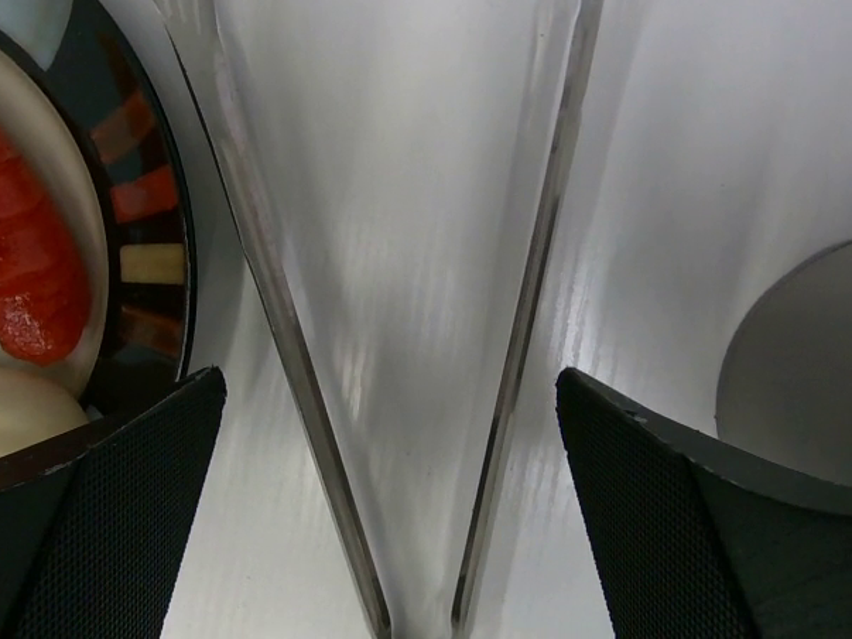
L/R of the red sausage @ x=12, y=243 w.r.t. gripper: Left
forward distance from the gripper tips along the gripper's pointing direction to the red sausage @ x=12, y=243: 0.028 m
